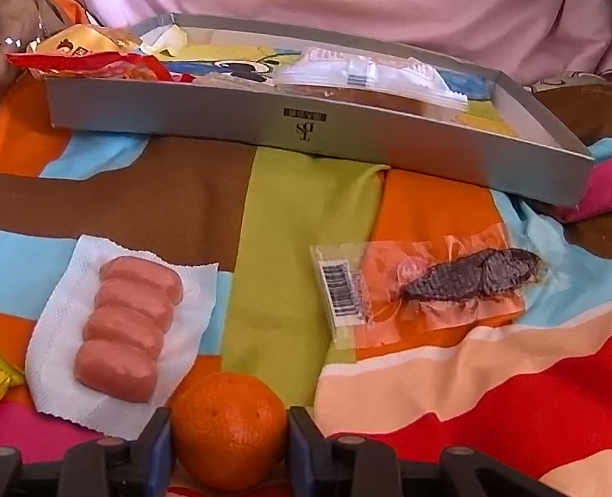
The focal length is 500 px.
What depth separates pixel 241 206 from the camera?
24.4cm

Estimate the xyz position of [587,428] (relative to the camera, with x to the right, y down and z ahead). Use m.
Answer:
(0.104, 0.060, 0.151)

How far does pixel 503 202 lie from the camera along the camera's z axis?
280mm

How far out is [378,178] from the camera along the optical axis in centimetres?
27.7

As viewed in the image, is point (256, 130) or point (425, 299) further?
point (256, 130)

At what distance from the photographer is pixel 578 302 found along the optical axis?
226 millimetres

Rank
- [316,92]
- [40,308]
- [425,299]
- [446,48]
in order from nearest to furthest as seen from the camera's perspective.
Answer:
[40,308]
[425,299]
[316,92]
[446,48]

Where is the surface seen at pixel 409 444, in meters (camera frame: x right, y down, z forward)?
(0.038, 0.067, 0.163)

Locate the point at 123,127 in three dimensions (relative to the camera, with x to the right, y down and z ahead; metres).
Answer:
(-0.110, -0.077, 0.290)

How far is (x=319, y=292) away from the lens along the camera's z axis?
222 mm

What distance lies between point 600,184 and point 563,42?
302mm

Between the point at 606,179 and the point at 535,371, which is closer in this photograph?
the point at 535,371

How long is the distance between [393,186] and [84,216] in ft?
0.533

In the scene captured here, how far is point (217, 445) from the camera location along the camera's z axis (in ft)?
0.395

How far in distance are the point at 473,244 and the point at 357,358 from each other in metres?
0.092

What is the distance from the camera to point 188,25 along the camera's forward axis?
478 millimetres

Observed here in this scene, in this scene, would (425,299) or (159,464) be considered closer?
(159,464)

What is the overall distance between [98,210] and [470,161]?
0.671ft

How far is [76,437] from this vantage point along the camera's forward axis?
0.146 metres

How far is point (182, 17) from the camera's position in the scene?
472 mm

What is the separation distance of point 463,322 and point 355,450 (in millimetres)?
136

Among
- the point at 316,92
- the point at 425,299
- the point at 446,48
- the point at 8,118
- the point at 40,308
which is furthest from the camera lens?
the point at 446,48

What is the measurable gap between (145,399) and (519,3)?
565 mm
